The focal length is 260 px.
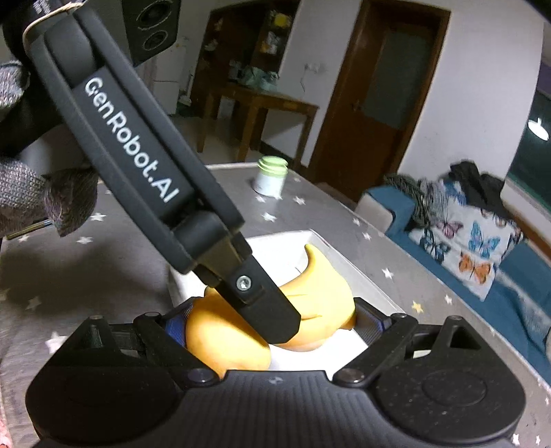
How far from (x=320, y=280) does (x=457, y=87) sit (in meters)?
2.060

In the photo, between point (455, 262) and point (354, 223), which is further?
point (455, 262)

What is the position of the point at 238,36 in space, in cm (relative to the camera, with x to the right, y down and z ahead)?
(-57.5, -309.8, 297.8)

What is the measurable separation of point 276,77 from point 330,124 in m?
0.765

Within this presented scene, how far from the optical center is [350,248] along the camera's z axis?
461mm

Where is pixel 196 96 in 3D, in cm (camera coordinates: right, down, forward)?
(-133.1, -238.8, 367.5)

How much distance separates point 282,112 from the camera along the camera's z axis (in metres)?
2.555

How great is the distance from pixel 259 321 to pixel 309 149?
100.38 inches

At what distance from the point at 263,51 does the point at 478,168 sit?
2769 millimetres

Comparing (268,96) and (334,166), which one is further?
(334,166)

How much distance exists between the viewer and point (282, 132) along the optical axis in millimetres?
2647

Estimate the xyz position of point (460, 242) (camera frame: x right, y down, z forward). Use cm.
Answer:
(105.3, 2.2, 118.3)

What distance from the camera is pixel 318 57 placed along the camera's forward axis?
80.69 inches

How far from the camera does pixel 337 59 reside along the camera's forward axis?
191.4 centimetres

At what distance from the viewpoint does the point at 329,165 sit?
8.048ft

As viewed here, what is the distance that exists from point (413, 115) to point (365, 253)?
174.3 cm

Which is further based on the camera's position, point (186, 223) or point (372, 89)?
point (372, 89)

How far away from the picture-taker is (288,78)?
2.381 m

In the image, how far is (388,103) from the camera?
186.4 centimetres

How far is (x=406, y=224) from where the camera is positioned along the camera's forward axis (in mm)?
1369

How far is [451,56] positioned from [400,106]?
68.6 centimetres

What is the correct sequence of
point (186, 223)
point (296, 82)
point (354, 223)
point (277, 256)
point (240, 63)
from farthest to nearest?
1. point (240, 63)
2. point (296, 82)
3. point (354, 223)
4. point (277, 256)
5. point (186, 223)

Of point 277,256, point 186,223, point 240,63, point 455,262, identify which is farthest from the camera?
point 240,63
